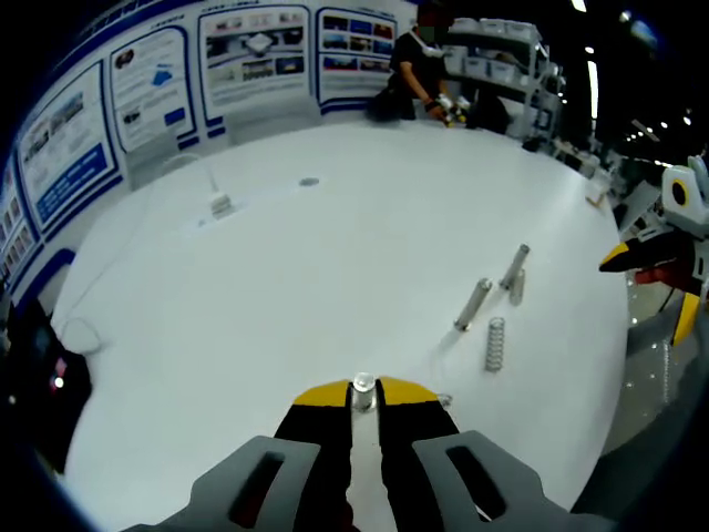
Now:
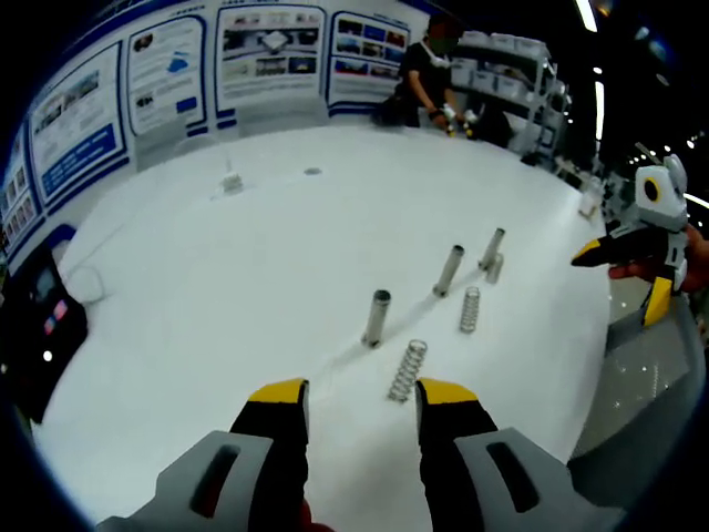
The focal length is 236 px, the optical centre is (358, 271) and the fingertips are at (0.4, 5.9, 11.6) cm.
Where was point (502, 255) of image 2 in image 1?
[524, 270]
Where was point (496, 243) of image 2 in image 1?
[520, 261]
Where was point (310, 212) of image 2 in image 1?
[308, 233]
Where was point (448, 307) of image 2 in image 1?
[470, 342]
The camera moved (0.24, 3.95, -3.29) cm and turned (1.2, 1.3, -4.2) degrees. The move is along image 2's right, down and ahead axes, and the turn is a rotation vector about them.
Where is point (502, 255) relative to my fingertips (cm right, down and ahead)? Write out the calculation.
Same point in image 1: (524, 270)
Lens distortion: too large to triangulate
Depth by eye ~ 27.8 cm
Right of the camera ~ 19.7 cm
Down from the camera ~ -2.2 cm
Offset = (right, down, depth) - fingertips = (19.7, -2.2, 27.8) - (0.4, 5.9, 11.6) = (19.3, -8.1, 16.2) cm
Between the fingers? no
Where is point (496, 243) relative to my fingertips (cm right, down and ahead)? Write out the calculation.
Same point in image 1: (520, 261)
Lens distortion: too large to triangulate
Depth by eye ~ 24.1 cm
Right of the camera ~ 16.3 cm
Down from the camera ~ -3.3 cm
Offset = (right, down, depth) - fingertips = (16.3, -3.3, 24.1) - (0.4, 5.9, 11.6) = (15.9, -9.2, 12.5) cm
Between the fingers? no
